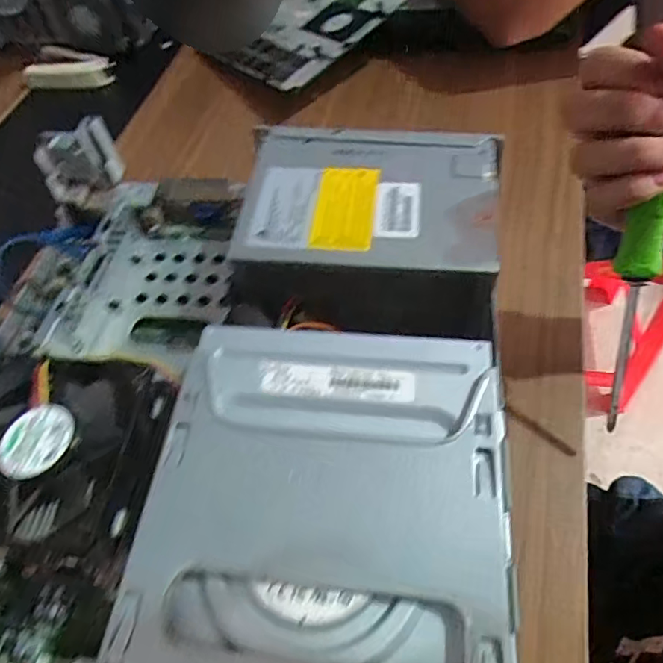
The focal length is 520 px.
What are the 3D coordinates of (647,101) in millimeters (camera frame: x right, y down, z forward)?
(137, -100, 227)

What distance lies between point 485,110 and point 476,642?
482mm

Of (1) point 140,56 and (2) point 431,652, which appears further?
(1) point 140,56

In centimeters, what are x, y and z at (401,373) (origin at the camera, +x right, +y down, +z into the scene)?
(3.3, 2.0, 24.9)

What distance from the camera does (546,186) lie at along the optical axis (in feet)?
1.452

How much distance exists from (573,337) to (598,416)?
0.871 m

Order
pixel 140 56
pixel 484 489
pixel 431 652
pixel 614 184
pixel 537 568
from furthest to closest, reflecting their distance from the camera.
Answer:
pixel 140 56 > pixel 537 568 > pixel 614 184 > pixel 484 489 > pixel 431 652

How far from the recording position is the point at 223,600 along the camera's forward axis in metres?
0.201

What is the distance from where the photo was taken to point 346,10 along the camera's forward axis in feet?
1.687

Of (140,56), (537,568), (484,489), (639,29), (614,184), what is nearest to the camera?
(484,489)

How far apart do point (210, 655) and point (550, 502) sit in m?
0.199

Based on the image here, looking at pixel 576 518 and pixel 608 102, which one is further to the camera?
pixel 576 518

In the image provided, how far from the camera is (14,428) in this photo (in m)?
0.256

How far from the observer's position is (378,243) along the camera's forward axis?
291mm

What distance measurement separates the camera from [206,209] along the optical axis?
1.370ft

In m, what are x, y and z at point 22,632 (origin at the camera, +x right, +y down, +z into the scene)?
(-0.160, 0.156, 0.270)

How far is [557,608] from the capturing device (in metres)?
0.266

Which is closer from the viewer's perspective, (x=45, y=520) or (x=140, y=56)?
(x=45, y=520)

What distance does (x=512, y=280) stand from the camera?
384 mm

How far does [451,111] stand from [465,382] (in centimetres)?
38.9

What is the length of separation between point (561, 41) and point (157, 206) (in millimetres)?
404

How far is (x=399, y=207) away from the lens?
12.04 inches

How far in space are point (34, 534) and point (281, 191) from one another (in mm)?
227
